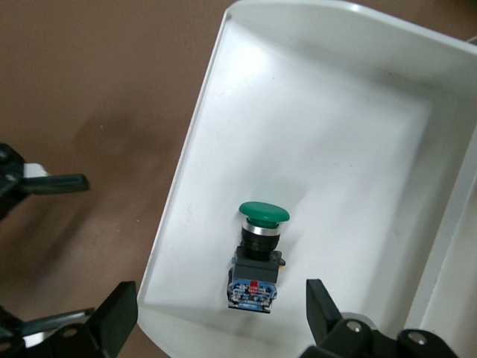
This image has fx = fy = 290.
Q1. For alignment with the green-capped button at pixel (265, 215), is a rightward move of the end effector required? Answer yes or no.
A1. Yes

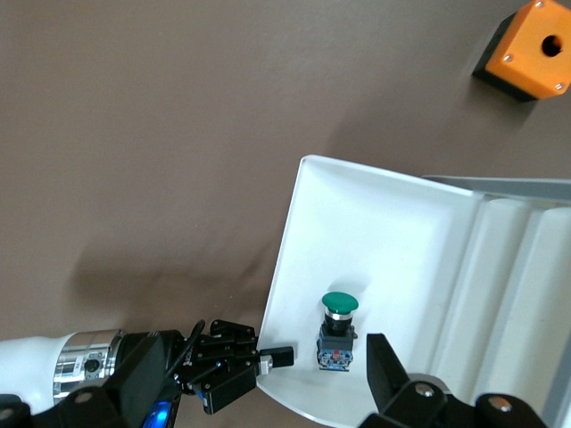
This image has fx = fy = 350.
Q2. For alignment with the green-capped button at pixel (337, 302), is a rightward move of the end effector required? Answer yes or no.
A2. Yes

